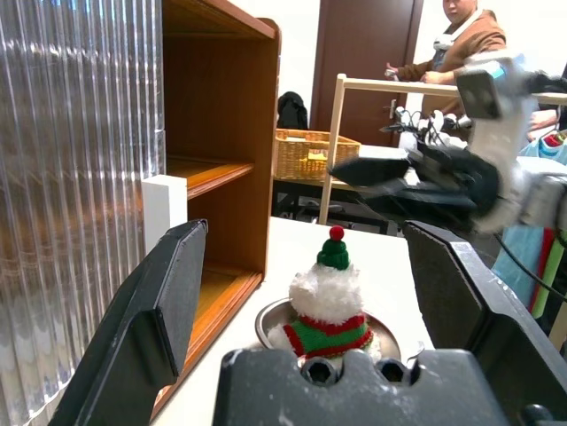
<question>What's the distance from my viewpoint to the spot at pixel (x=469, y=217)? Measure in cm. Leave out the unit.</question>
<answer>24.8</answer>
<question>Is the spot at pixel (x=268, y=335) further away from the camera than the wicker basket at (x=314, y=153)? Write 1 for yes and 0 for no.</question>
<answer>0</answer>
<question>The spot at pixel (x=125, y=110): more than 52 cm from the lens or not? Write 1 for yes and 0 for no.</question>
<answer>0</answer>
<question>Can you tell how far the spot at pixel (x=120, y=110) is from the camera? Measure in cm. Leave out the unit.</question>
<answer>21.0</answer>
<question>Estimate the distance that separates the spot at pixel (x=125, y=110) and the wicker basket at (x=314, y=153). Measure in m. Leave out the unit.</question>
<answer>0.899</answer>
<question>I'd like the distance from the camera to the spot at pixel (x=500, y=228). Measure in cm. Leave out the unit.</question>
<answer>28.7</answer>
